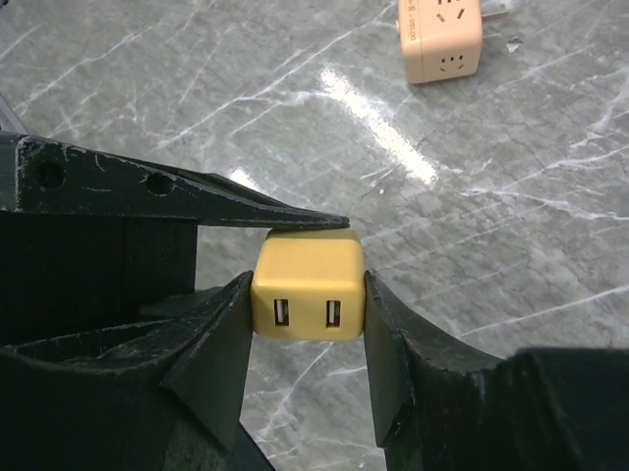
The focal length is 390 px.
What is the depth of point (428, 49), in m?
0.281
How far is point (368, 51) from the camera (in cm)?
35.2
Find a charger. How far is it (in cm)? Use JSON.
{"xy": [307, 280], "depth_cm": 12.9}
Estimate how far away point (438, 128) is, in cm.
33.2
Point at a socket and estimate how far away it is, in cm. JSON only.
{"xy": [442, 39], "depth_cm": 27.6}
